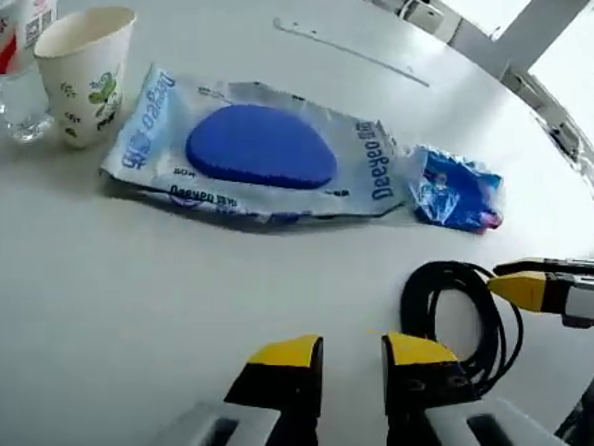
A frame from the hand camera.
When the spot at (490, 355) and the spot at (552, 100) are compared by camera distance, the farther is the spot at (552, 100).
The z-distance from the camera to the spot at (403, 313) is seven inches.
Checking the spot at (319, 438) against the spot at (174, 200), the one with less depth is the spot at (319, 438).
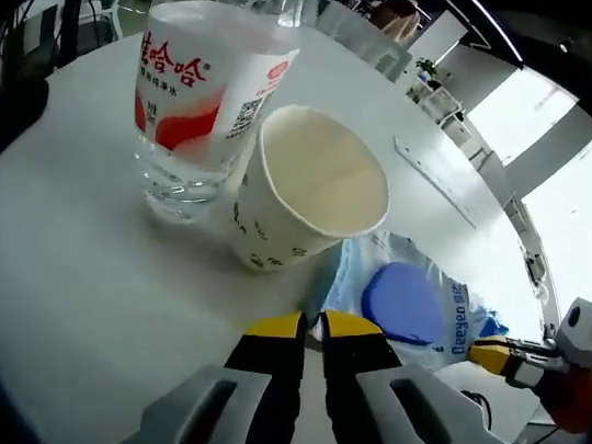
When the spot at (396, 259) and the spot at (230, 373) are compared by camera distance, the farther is the spot at (396, 259).
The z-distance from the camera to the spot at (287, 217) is three inches.
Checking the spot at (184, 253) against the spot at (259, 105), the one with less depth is the spot at (259, 105).
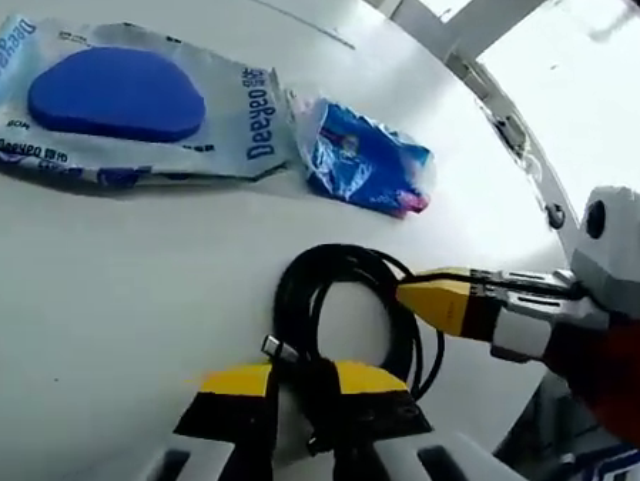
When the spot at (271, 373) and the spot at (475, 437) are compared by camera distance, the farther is the spot at (475, 437).
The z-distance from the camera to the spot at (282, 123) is seven inches.
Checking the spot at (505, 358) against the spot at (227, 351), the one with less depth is the spot at (227, 351).
